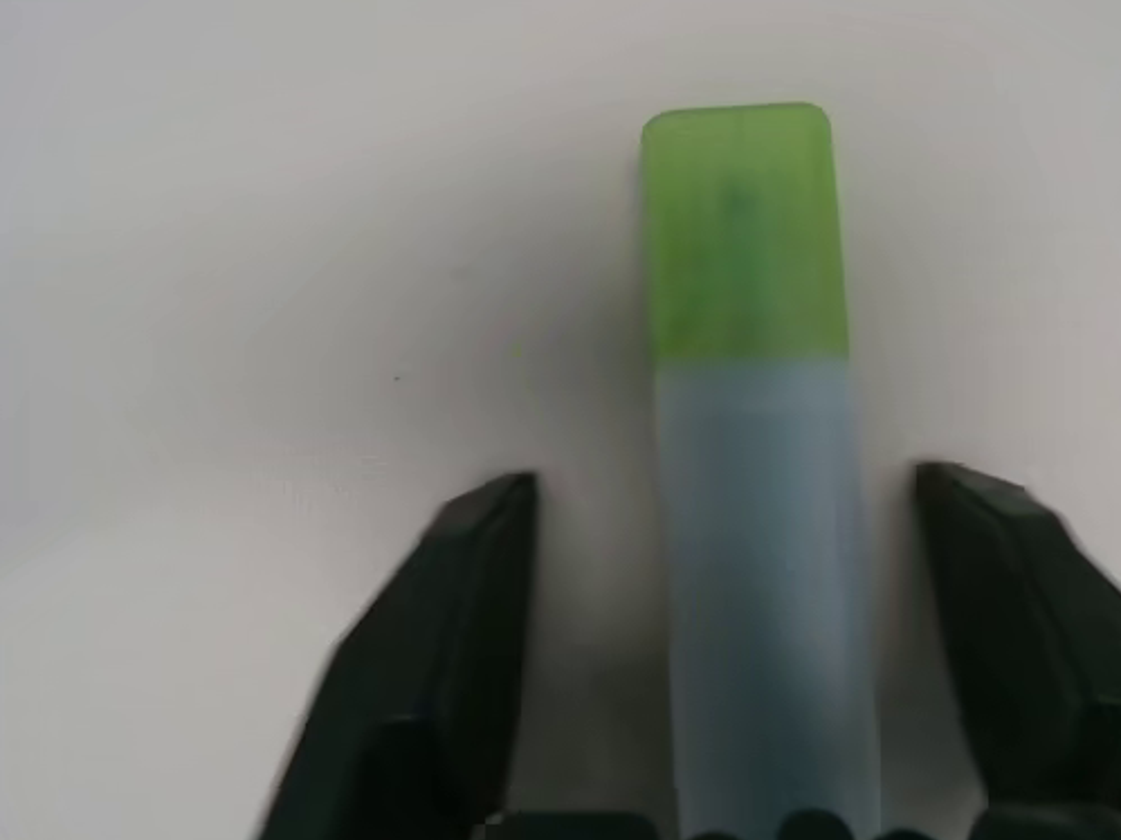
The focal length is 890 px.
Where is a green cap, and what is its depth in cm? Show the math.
Position in the image: (742, 218)
Edge pixels: (736, 109), (751, 358)
Size in the image = sqrt((751 - 736)**2 + (358 - 109)**2) = 249 px
Physical size ~ 3.4 cm
Depth = focal length * physical size / size in the image = 890 * 3.4 / 249 = 12.2 cm
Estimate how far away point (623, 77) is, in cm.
12.8
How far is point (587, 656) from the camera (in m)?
0.119
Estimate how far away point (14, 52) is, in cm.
13.1
